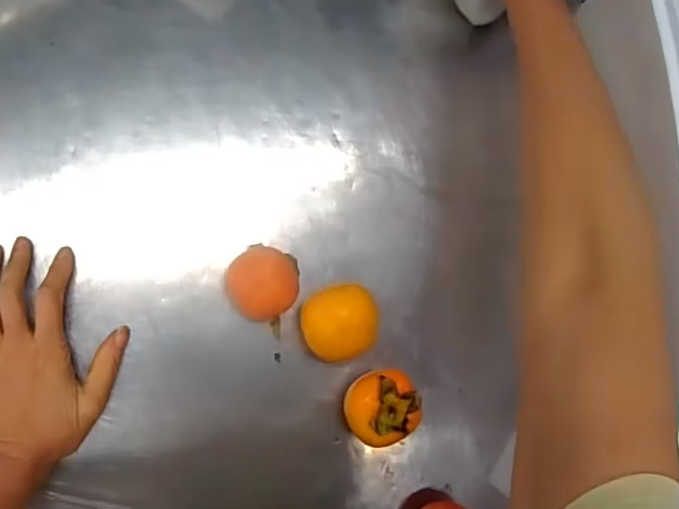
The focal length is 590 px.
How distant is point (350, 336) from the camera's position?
38.5 centimetres

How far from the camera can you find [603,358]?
0.797ft

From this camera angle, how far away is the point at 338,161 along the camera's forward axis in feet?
1.40

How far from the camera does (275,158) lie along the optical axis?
0.41 m

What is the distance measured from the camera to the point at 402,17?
45.7 centimetres

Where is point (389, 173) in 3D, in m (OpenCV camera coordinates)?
(0.038, -0.060, 0.438)

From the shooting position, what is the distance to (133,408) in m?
0.38

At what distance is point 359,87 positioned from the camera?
43.9 cm

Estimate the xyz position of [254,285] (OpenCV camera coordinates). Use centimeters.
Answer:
(-5.3, 2.0, 37.1)

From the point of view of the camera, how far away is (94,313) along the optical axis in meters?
0.38

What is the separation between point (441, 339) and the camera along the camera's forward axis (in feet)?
1.45

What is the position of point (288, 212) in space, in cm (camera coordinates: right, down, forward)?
(-3.6, -3.0, 41.6)
